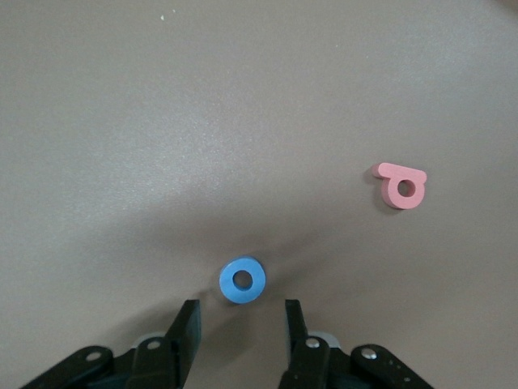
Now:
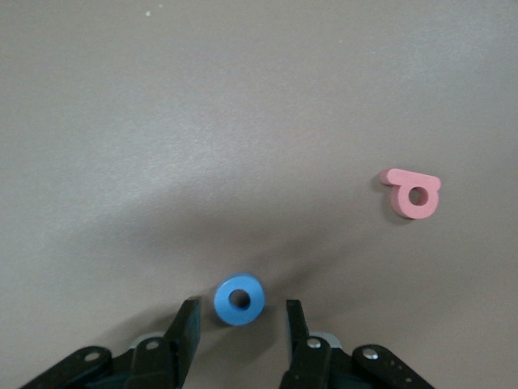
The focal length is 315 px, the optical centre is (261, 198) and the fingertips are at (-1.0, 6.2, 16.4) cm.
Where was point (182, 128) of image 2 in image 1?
[192, 122]
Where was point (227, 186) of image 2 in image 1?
[232, 176]
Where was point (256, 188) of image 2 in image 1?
[258, 178]
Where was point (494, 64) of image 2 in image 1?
[476, 70]
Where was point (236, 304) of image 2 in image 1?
[239, 284]
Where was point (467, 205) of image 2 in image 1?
[451, 197]
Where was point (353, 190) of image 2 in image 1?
[347, 182]
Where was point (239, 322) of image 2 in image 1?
[243, 300]
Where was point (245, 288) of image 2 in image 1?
[248, 270]
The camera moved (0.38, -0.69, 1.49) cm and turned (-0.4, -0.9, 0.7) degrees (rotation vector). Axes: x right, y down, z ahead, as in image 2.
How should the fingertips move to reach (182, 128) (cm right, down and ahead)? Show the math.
Match in image 1: (192, 122)
Lens distortion: small
Corrected for the turn = (192, 122) rotated by (0.4, 0.9, -0.7) degrees = (196, 121)
Disparity in x = 196 - 182 = 14 px
Pixels from centre = 196 - 261 = -65 px
Depth = (focal length · move right - pixels from centre · move ahead) / disparity = (315 · 0.38 - (-65) · 1.49) / 14 = (119.7 - (-96.85)) / 14 = 216.55 / 14 = 15.5 cm
Right of the camera = (x - centre x) · depth / focal length = (182 - 261) · 15.5 / 315 = -3.9 cm
Down from the camera = (y - centre y) · depth / focal length = (128 - 198) · 15.5 / 315 = -3.4 cm
From the fingertips = (right, down, depth) - fingertips = (-3.9, -3.4, 15.5) - (-1.0, 6.2, 16.4) = (-2.9, -9.6, -0.9) cm
Between the fingers? no
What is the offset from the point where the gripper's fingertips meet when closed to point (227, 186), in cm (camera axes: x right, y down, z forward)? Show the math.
Match in image 1: (232, 176)
Lens distortion: small
Corrected for the turn = (232, 176) rotated by (0.4, 0.9, -0.7) degrees = (237, 174)
Disparity in y = 174 - 186 = -12 px
Pixels from centre = 174 - 198 = -24 px
Depth = (focal length · move down - pixels from centre · move ahead) / disparity = (315 · (-0.69) - (-24) · 1.49) / (-12) = (-217.35 - (-35.76)) / (-12) = -181.59 / (-12) = 15.1 cm
Right of the camera = (x - centre x) · depth / focal length = (227 - 261) · 15.1 / 315 = -1.6 cm
Down from the camera = (y - centre y) · depth / focal length = (186 - 198) · 15.1 / 315 = -0.6 cm
From the fingertips = (right, down, depth) - fingertips = (-1.6, -0.6, 15.1) - (-1.0, 6.2, 16.4) = (-0.6, -6.8, -1.3) cm
Between the fingers? no
